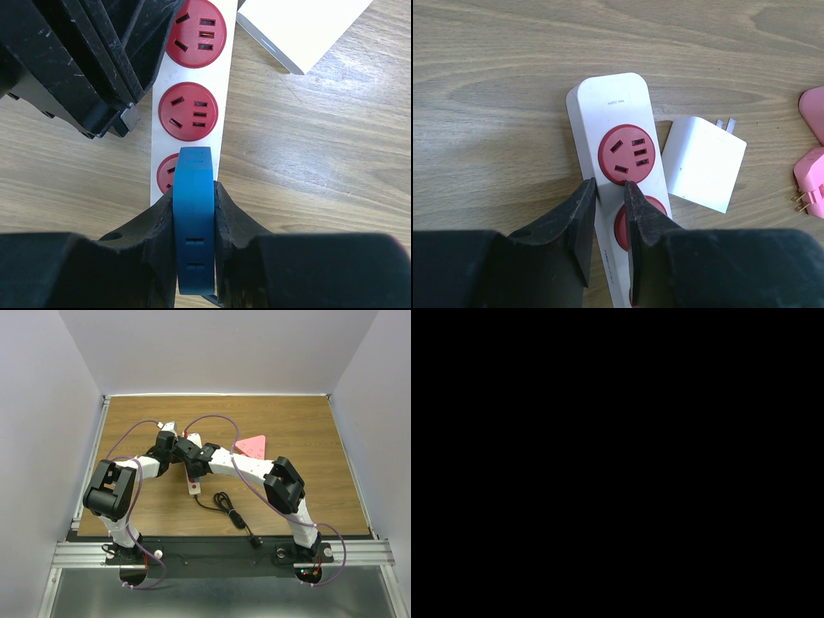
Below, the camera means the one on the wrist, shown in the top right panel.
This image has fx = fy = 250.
the white adapter block at pixel (703,162) - width ... 5.8 centimetres
the white adapter block at pixel (703,162) range from camera ... 17.1 centimetres
